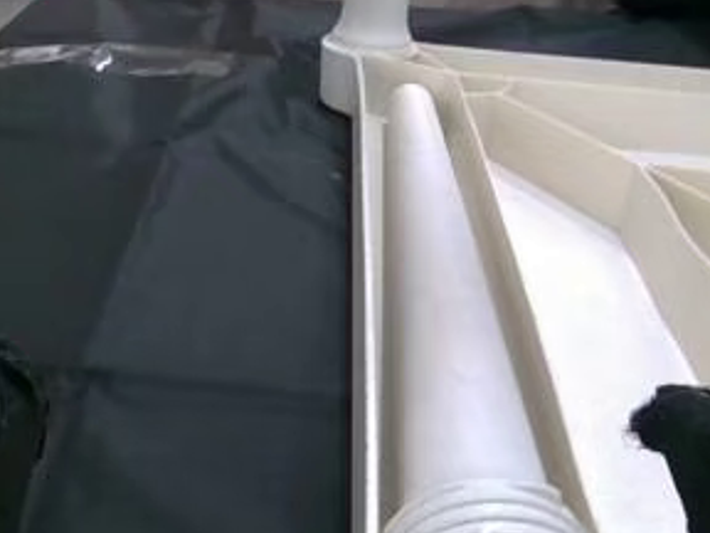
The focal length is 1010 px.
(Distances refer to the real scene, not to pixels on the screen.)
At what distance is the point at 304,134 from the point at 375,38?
7.8cm

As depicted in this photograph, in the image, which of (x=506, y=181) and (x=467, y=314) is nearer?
(x=467, y=314)

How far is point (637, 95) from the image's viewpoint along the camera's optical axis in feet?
1.835

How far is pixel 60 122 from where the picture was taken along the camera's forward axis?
53.0cm

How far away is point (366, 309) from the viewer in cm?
33.8

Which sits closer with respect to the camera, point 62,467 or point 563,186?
point 62,467

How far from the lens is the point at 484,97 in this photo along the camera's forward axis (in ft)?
1.750

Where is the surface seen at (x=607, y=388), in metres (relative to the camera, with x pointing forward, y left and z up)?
(0.335, -0.083, -0.040)

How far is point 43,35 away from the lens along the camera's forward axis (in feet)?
2.220

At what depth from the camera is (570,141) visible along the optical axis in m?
0.489

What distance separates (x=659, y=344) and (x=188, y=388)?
169 millimetres

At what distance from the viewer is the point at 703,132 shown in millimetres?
567

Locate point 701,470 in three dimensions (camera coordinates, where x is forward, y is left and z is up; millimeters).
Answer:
(97, -33, -19)

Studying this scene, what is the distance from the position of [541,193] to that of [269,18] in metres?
0.350

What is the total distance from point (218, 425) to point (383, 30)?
0.332 meters

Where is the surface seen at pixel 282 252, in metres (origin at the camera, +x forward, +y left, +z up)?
(0.421, 0.030, 0.005)

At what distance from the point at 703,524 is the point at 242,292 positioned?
0.301 meters

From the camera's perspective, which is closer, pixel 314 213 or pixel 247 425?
pixel 247 425

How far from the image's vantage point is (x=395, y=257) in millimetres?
358

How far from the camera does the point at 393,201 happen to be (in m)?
0.410

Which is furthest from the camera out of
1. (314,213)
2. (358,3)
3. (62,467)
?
(358,3)

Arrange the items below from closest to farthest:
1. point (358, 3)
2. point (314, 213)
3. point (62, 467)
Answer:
point (62, 467)
point (314, 213)
point (358, 3)

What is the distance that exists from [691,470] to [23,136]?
1.522ft
